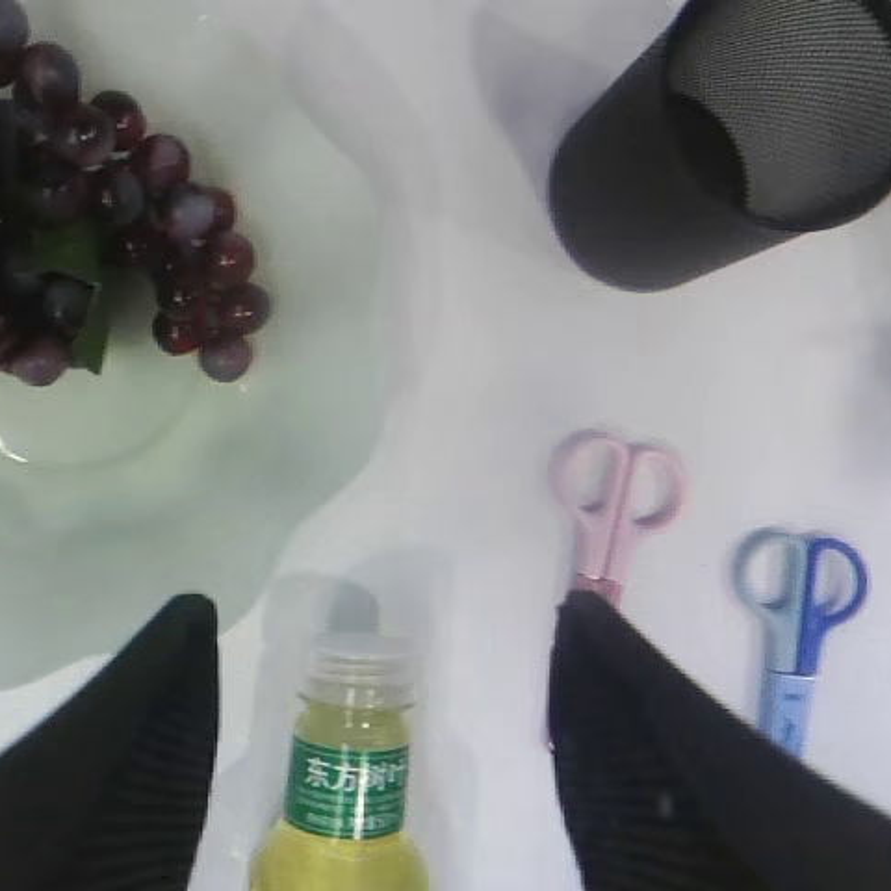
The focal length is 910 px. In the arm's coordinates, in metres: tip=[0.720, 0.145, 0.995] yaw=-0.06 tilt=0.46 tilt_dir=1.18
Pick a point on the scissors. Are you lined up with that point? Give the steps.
Scissors: pixel (800, 613)
Where the gripper would land: (293, 548)
Offset right in the image ≈ 0.203 m
Offset up in the image ≈ -0.029 m
Image right, in the arm's axes = (cos(yaw), sin(yaw)) = (cos(-0.06), sin(-0.06)) = (0.998, -0.060)
Image up, in the arm's axes = (-sin(yaw), cos(yaw)) = (0.060, 0.998)
Move = offset right · image right + offset up · image up = 0.203 · (0.998, -0.060) + (-0.029) · (0.060, 0.998) = (0.201, -0.041) m
Target = tip + move = (0.720, 0.145) + (0.201, -0.041) = (0.921, 0.104) m
Length of the move = √(0.201² + (-0.041)²) = 0.205 m
Lined up (within 0.02 m)? 0.205 ≥ 0.02, so no
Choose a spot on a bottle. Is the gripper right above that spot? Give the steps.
Bottle: pixel (338, 839)
Where the gripper would land: (293, 548)
Offset right in the image ≈ 0.015 m
Offset up in the image ≈ -0.090 m
Image right, in the arm's axes = (cos(yaw), sin(yaw)) = (cos(-0.06), sin(-0.06)) = (0.998, -0.060)
Image up, in the arm's axes = (-sin(yaw), cos(yaw)) = (0.060, 0.998)
Move = offset right · image right + offset up · image up = 0.015 · (0.998, -0.060) + (-0.090) · (0.060, 0.998) = (0.010, -0.091) m
Target = tip + move = (0.720, 0.145) + (0.010, -0.091) = (0.730, 0.054) m
Length of the move = √(0.010² + (-0.091)²) = 0.092 m
Lined up (within 0.02 m)? 0.092 ≥ 0.02, so no
